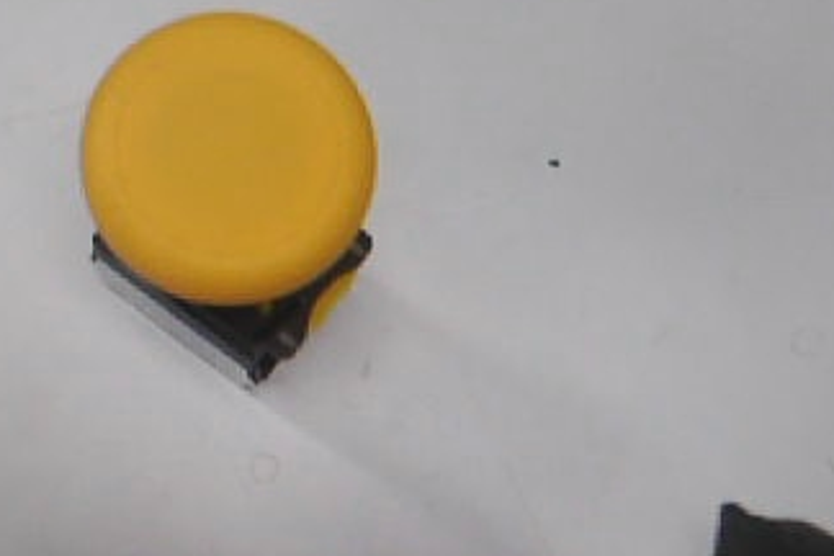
Tell me the width of the yellow button in the real world. -> around 3.7 centimeters
What's the z-distance of the yellow button from the camera? -> around 16.2 centimeters
